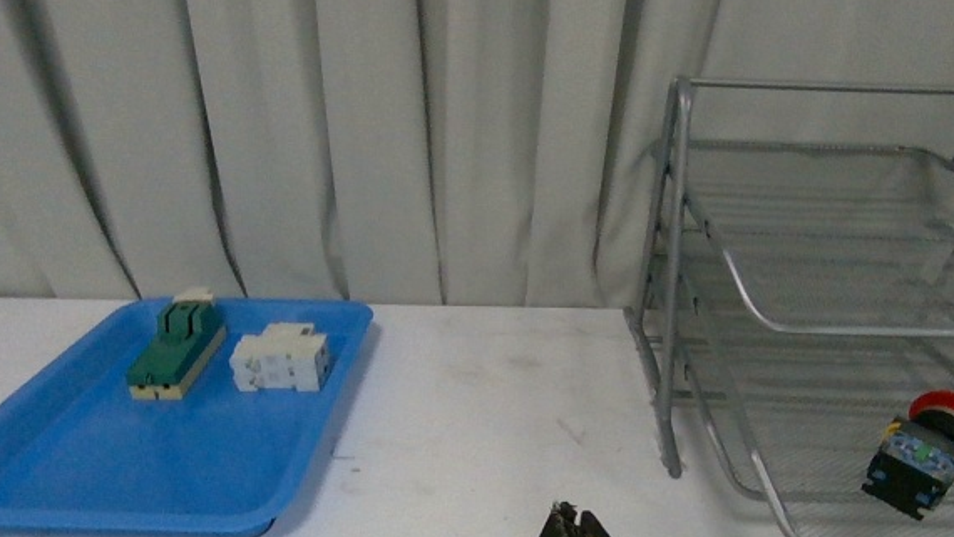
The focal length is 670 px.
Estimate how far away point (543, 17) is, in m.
0.581
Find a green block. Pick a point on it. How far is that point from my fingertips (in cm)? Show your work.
Where the fingertips would meet: at (560, 510), depth ~ 10.2 cm
Green block: at (176, 347), depth ~ 61.0 cm
Forward = object depth - fingertip depth = 61.0 - 10.2 = 50.8 cm
Right of the fingertips ~ -30.7 cm
Down from the fingertips ~ -4.2 cm
Straight-line distance = sqrt(forward**2 + right**2 + down**2) = sqrt(50.8**2 + (-30.7)**2 + (-4.2)**2) = 59.5 cm
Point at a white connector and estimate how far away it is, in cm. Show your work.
Location: (278, 357)
Edge pixels: (231, 357), (328, 357)
Size in the image = 328 - 231 = 97 px
True size ~ 8.4 cm
Distance = focal length * true size / size in the image = 670 * 8.4 / 97 = 58.0 cm
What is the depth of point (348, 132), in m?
0.628
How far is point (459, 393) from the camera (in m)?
0.606
